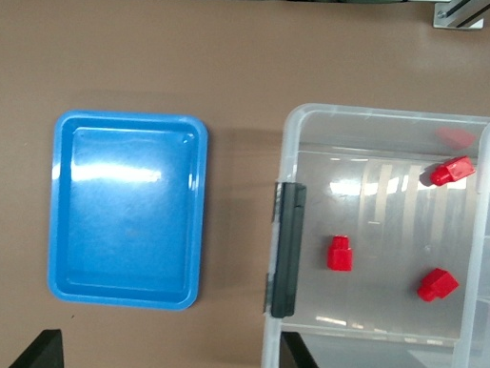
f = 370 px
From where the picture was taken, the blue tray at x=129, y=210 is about 660 millimetres away.
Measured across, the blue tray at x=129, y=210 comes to 267 millimetres.
